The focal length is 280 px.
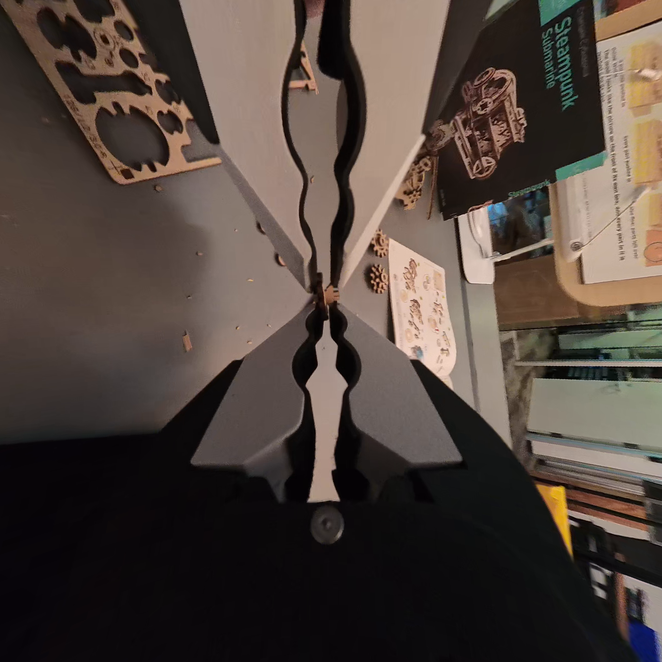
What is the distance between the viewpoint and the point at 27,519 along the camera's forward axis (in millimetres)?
94

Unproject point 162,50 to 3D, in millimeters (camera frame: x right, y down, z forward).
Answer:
(-39, -64, 64)

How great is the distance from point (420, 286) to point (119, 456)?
0.318 meters

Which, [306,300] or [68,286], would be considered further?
[306,300]

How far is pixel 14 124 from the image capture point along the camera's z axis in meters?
0.111

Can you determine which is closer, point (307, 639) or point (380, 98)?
point (307, 639)

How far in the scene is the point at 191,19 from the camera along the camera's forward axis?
0.061 metres

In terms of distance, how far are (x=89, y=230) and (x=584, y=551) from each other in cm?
210.5

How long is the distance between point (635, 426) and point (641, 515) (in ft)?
6.141

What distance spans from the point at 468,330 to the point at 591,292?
153 millimetres

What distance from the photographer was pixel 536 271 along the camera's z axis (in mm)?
2310

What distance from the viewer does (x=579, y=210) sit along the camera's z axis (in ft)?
1.116

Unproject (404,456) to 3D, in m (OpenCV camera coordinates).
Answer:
(0.017, 0.029, 0.065)

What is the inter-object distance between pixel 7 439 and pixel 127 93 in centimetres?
15.9

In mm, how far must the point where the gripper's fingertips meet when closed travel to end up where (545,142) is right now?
347

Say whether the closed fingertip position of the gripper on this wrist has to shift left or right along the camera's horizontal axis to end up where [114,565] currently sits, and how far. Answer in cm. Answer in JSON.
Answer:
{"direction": "left", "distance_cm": 3.6}

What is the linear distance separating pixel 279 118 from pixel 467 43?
53 millimetres

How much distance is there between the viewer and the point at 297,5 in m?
0.062

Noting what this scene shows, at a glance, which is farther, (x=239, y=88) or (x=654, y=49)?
(x=654, y=49)

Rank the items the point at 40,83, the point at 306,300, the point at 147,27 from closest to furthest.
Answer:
1. the point at 147,27
2. the point at 40,83
3. the point at 306,300

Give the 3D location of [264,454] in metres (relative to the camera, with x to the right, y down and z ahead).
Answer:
(-0.016, 0.029, 0.066)

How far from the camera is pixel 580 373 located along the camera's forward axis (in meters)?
4.258

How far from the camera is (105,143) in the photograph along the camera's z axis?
131 mm

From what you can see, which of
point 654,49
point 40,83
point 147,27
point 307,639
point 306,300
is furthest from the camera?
point 654,49

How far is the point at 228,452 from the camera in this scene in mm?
67

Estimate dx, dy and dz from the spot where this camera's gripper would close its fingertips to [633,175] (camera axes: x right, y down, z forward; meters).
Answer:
(0.358, -0.170, 0.174)

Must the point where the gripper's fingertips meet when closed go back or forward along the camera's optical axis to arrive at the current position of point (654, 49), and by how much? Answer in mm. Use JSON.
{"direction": "forward", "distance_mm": 160}
